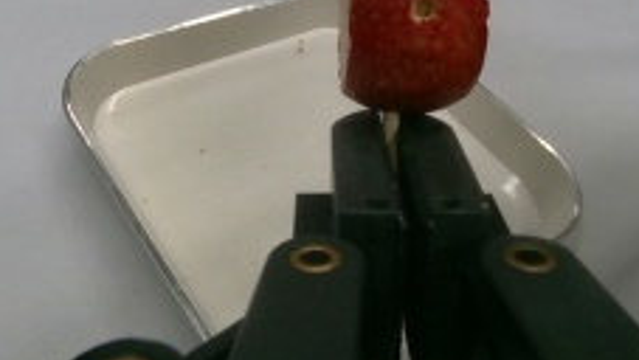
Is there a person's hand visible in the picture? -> No, only the gripper
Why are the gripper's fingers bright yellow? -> They're actually black or very dark
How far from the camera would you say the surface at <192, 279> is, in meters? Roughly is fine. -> Approximately 0.19 metres.
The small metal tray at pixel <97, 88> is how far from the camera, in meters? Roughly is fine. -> Approximately 0.22 metres.
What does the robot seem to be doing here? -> Holding a red item over a tray
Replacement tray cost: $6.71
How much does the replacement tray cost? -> $6.71
